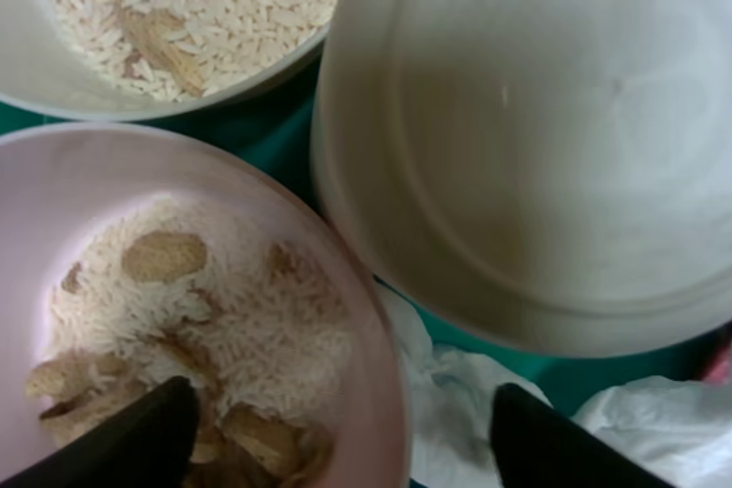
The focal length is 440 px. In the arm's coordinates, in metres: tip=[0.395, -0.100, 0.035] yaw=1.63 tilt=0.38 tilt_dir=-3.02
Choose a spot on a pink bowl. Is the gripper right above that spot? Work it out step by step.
Pink bowl: pixel (8, 205)
Where the gripper would land: (344, 358)
Gap right in the picture ≈ -0.078 m
Gap up in the picture ≈ 0.041 m
Picture right, in the arm's axes = (cos(yaw), sin(yaw)) = (cos(1.63), sin(1.63)) = (-0.059, 0.998)
Picture up, in the arm's axes = (-sin(yaw), cos(yaw)) = (-0.998, -0.059)
Move = gap right × picture right + gap up × picture up = -0.078 × (-0.059, 0.998) + 0.041 × (-0.998, -0.059) = (-0.036, -0.080) m
Goal = tip + move = (0.395, -0.100) + (-0.036, -0.080) = (0.359, -0.180) m
Length of the move = √((-0.036)² + (-0.080)²) = 0.088 m
Lined up (within 0.02 m)? 0.088 ≥ 0.02, so no
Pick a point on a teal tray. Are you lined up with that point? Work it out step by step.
Teal tray: pixel (258, 128)
Where the gripper would land: (344, 358)
Gap right in the picture ≈ -0.026 m
Gap up in the picture ≈ 0.064 m
Picture right, in the arm's axes = (cos(yaw), sin(yaw)) = (cos(1.63), sin(1.63)) = (-0.059, 0.998)
Picture up, in the arm's axes = (-sin(yaw), cos(yaw)) = (-0.998, -0.059)
Move = gap right × picture right + gap up × picture up = -0.026 × (-0.059, 0.998) + 0.064 × (-0.998, -0.059) = (-0.062, -0.030) m
Goal = tip + move = (0.395, -0.100) + (-0.062, -0.030) = (0.333, -0.130) m
Length of the move = √((-0.062)² + (-0.030)²) = 0.069 m
Lined up (within 0.02 m)? 0.069 ≥ 0.02, so no
